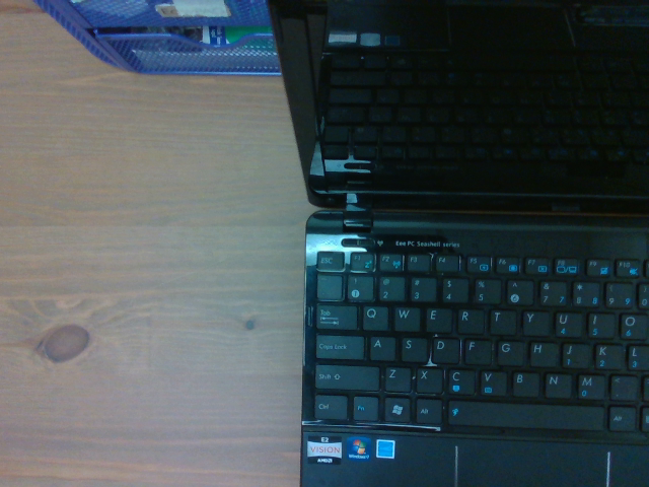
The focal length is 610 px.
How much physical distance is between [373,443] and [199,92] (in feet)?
0.76

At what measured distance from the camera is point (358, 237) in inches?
13.37

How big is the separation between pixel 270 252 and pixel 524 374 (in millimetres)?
160

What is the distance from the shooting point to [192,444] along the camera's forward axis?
369 mm

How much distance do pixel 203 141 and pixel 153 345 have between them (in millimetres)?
128

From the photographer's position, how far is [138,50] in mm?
357

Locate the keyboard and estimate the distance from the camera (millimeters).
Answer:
(478, 344), 332 millimeters

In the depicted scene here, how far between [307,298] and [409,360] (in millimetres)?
64

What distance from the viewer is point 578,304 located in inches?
13.10

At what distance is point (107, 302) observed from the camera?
37.6cm

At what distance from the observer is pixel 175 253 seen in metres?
0.38

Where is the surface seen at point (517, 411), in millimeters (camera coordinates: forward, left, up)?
(327, -101, -92)

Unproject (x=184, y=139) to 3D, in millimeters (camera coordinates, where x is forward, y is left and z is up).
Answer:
(380, 87, 61)

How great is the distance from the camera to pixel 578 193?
0.34 m

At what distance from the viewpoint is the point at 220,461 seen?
368mm

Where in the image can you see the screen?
[478,91]
